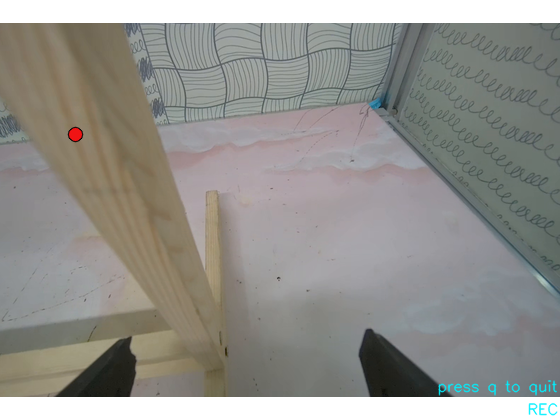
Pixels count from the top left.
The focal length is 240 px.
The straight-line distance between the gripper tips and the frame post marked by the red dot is 0.089 meters.
